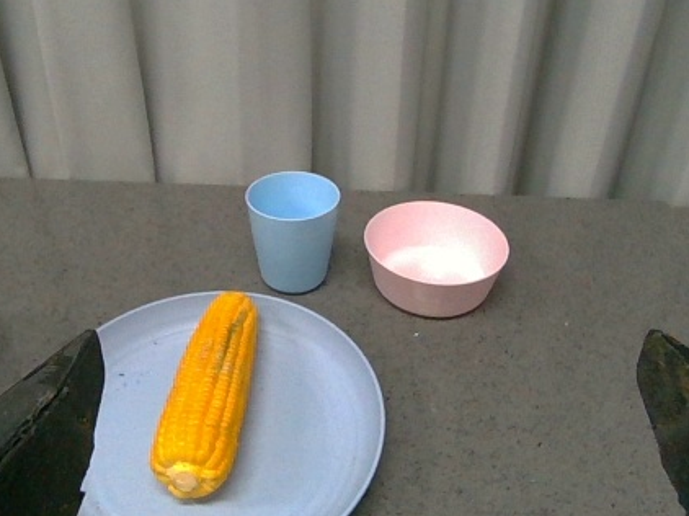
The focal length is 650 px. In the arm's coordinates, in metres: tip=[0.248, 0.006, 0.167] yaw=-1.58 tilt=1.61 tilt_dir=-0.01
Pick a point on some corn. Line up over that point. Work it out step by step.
Corn: at (208, 394)
Going straight down, the gripper lands: below the image
Gap right in the image ≈ -0.071 m
Gap up in the image ≈ 0.213 m
Image right, in the arm's axes = (cos(yaw), sin(yaw)) = (cos(-1.58), sin(-1.58)) = (-0.009, -1.000)
Image up, in the arm's axes = (-sin(yaw), cos(yaw)) = (1.000, -0.009)
Move = gap right × image right + gap up × image up = -0.071 × (-0.009, -1.000) + 0.213 × (1.000, -0.009) = (0.214, 0.069) m
New position = tip + move = (0.248, 0.006) + (0.214, 0.069) = (0.462, 0.075) m
Distance to move = √(0.214² + 0.069²) = 0.225 m
Already lined up (within 0.02 m)? 0.225 ≥ 0.02, so no
